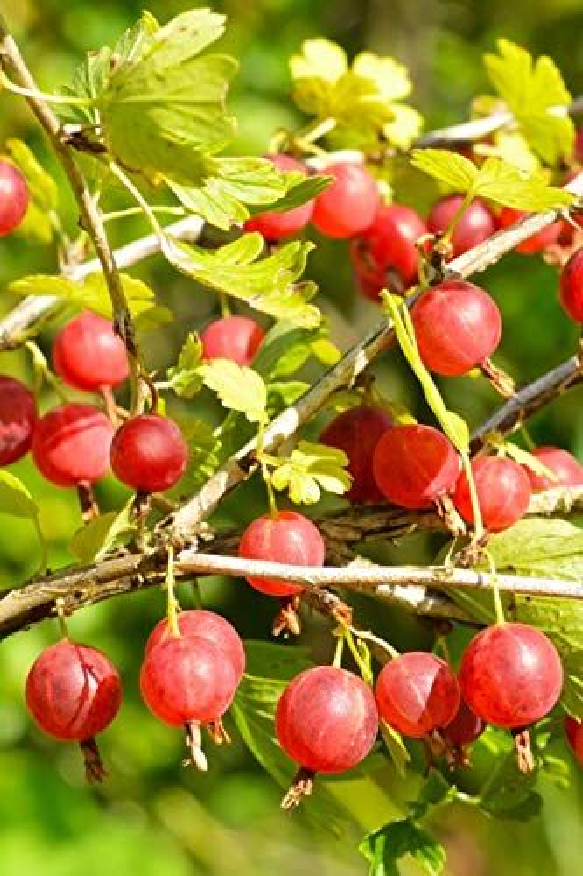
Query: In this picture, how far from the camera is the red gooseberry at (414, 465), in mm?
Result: 448
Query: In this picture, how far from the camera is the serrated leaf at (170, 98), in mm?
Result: 403
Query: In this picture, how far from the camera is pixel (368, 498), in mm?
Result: 486
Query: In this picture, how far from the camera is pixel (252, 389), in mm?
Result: 456
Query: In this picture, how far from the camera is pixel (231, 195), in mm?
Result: 443
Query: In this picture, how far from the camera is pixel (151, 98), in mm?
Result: 403
